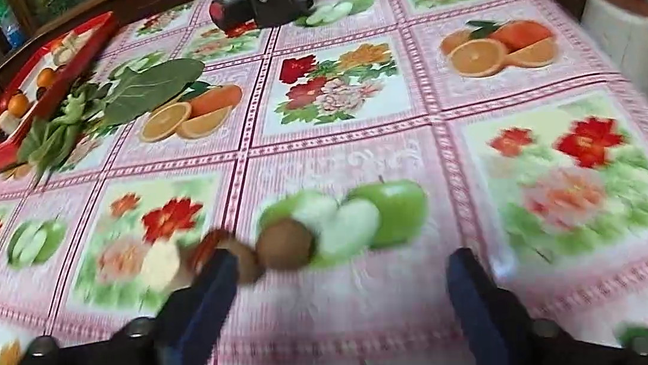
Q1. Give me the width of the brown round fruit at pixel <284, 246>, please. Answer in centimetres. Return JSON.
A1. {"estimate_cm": 2.5}

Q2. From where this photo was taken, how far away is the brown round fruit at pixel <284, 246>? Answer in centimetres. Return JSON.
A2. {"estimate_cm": 15.1}

